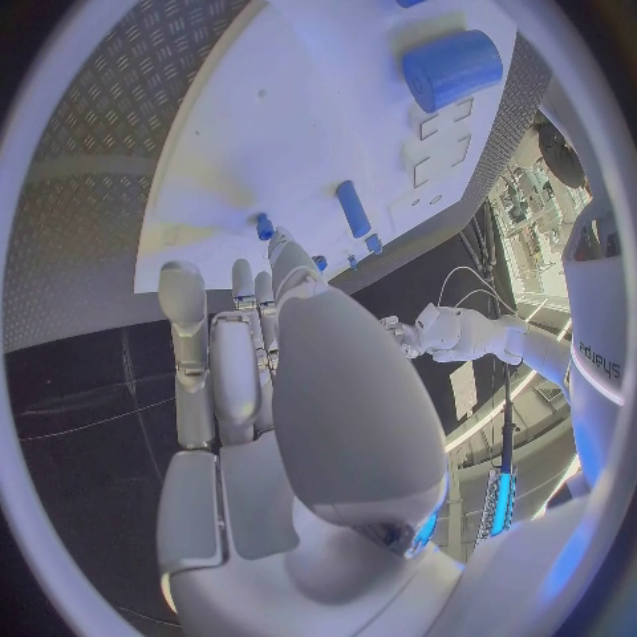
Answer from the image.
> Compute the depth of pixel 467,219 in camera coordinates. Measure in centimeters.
43.5 centimeters
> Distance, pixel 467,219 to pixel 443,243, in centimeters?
24.4 centimeters
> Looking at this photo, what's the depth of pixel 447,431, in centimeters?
94.3 centimeters
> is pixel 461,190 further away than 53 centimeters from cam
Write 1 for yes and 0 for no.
0
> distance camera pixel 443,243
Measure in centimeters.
66.6 centimeters
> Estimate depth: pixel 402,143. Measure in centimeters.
11.7 centimeters
